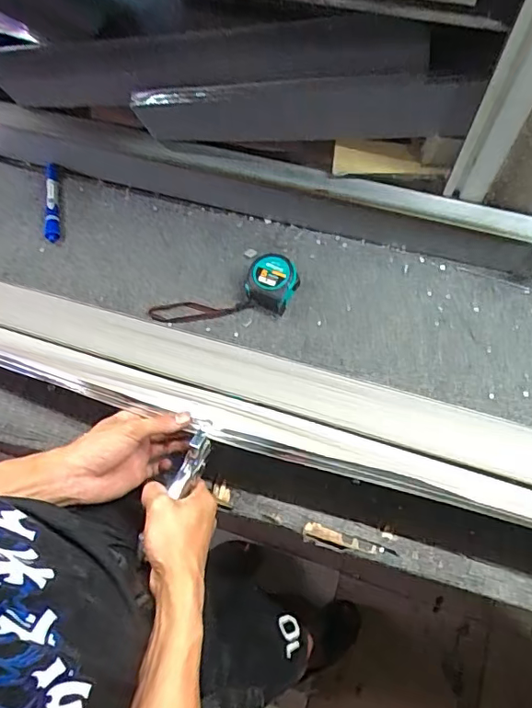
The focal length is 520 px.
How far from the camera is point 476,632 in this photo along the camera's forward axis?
1.30 m

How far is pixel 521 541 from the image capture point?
576 millimetres

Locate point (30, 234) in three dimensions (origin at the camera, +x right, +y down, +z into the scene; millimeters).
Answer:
(-323, -165, 707)

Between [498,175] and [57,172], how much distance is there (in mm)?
581

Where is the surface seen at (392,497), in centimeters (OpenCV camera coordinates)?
(14.8, 16.9, 60.5)

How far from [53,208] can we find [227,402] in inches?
15.75

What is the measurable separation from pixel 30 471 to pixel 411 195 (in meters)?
0.54

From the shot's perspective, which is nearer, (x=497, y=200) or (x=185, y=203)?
(x=497, y=200)

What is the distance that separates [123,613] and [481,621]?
1.19 meters

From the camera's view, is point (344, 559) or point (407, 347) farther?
point (344, 559)

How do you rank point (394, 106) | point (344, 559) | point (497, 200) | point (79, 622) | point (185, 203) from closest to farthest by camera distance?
point (79, 622) < point (394, 106) < point (497, 200) < point (185, 203) < point (344, 559)

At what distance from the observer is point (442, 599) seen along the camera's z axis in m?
1.32

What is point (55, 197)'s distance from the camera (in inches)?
28.69

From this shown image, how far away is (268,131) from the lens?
2.006ft

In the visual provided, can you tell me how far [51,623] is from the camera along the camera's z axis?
332mm

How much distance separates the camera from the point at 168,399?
54.7 cm

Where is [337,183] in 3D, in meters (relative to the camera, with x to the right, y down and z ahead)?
(0.091, -0.217, 0.655)

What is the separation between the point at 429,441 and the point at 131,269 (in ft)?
1.46

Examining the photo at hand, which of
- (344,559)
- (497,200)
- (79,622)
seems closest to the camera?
(79,622)

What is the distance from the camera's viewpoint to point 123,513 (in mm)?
552

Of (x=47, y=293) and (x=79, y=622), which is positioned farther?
(x=47, y=293)

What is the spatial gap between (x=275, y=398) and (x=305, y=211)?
25.4 cm

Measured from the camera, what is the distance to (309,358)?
66.0 centimetres
